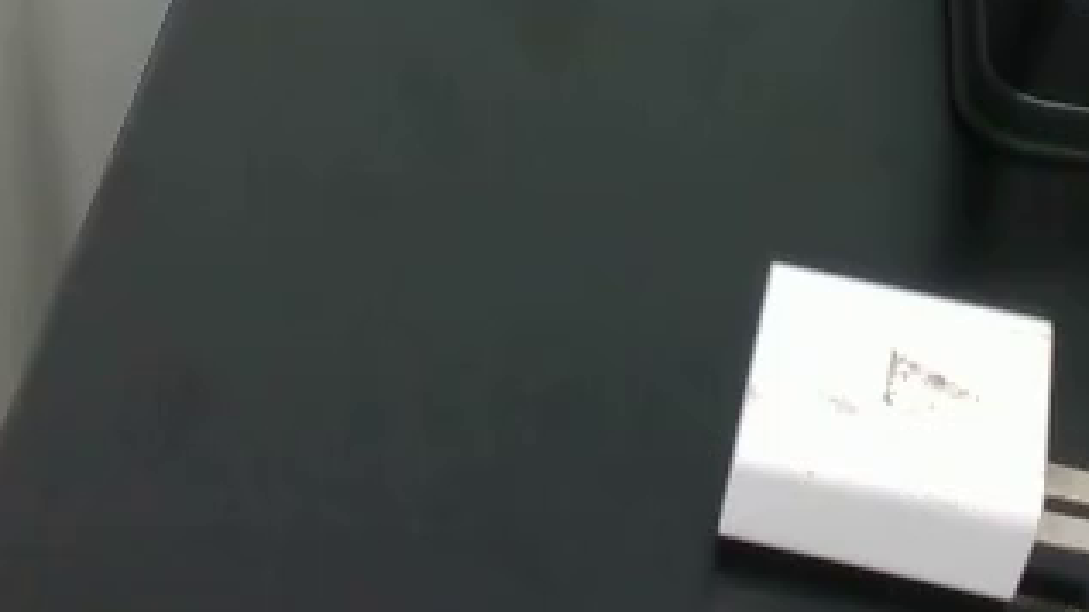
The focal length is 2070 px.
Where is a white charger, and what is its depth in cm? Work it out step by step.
Pixel: (891, 445)
Opposite edges: (909, 577), (966, 308)
Span in pixels = sqrt((966 - 909)^2 + (577 - 308)^2) = 275 px
Physical span ≈ 5.1 cm
Depth = focal length * physical span / span in pixels = 2070 * 5.1 / 275 = 38.4 cm
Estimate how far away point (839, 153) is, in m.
0.456
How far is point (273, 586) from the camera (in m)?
0.355
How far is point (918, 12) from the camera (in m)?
0.498
